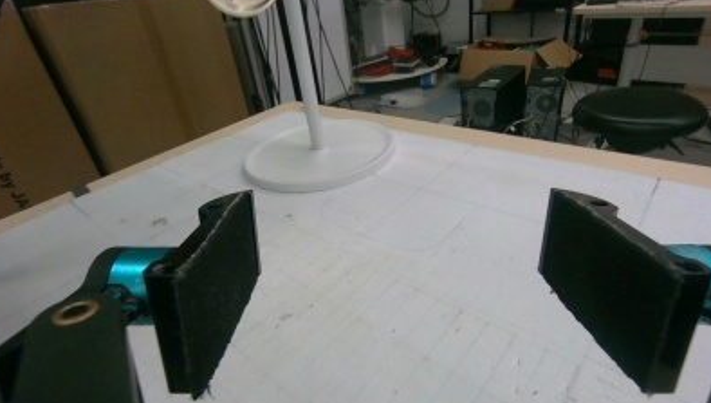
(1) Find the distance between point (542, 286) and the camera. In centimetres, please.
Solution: 28.7 cm
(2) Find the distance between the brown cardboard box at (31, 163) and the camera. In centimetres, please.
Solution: 135.0 cm
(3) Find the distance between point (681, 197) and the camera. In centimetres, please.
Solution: 35.4 cm
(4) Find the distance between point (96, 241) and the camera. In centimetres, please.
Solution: 43.6 cm
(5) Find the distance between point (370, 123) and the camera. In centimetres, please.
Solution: 59.5 cm
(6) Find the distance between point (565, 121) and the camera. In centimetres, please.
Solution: 192.8 cm
